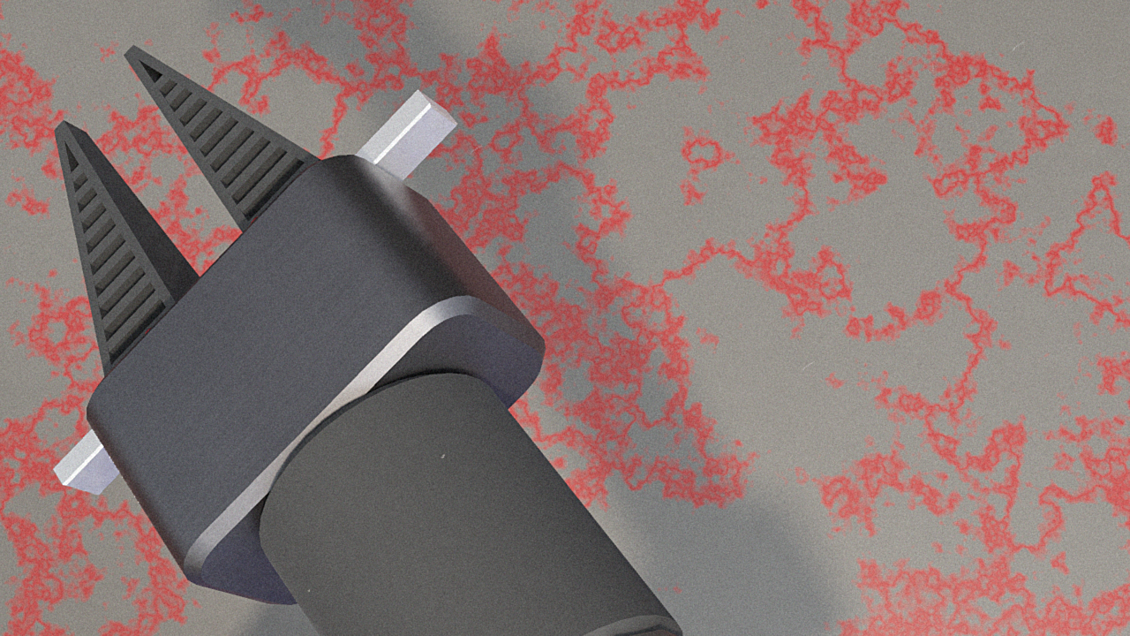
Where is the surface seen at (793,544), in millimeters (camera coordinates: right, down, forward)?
(184, 183, 1598)

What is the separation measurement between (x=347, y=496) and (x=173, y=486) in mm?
46

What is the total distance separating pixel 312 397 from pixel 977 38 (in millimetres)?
1366

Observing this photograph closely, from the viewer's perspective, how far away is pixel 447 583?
1.213 ft

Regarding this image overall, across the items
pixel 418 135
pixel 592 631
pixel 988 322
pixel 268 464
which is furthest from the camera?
pixel 988 322

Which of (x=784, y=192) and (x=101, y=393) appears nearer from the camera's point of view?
(x=101, y=393)

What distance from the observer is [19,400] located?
1624 millimetres

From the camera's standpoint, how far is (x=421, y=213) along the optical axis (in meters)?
0.428

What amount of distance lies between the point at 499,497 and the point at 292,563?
0.150 feet

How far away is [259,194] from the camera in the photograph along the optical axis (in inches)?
17.23

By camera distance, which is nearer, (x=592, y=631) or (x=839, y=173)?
(x=592, y=631)

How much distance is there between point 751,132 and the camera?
166.5cm

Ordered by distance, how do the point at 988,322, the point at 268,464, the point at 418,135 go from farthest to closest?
the point at 988,322, the point at 418,135, the point at 268,464

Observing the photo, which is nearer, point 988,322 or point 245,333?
point 245,333

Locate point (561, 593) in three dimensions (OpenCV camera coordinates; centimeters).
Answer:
(-0.1, 5.1, 36.8)

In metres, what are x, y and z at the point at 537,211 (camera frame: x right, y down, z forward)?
(-0.023, -0.089, 1.653)

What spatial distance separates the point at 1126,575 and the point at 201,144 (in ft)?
4.206

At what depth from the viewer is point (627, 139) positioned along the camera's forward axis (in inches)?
65.54

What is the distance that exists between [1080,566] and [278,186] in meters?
1.270

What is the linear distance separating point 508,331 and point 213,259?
1266 millimetres

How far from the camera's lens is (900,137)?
166.4 cm

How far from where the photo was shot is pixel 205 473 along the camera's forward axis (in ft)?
1.335

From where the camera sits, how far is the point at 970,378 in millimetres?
1624
